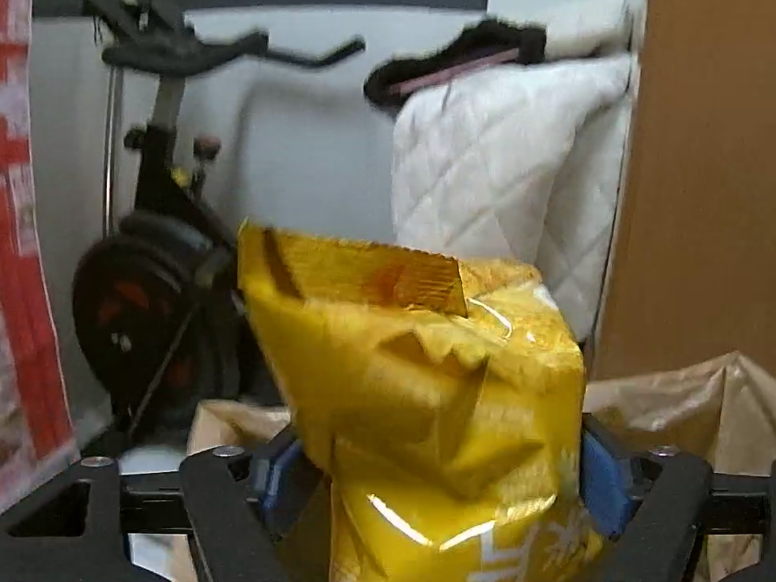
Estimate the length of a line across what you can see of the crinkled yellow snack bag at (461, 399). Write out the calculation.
Actual size ≈ 5.7 cm
Opposite edges: (290, 417), (585, 387)
Size in the image = √((585 - 290)² + (417 - 387)²) = 297 px
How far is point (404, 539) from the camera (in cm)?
10.7
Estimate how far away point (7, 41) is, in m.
0.68
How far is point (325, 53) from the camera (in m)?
1.15
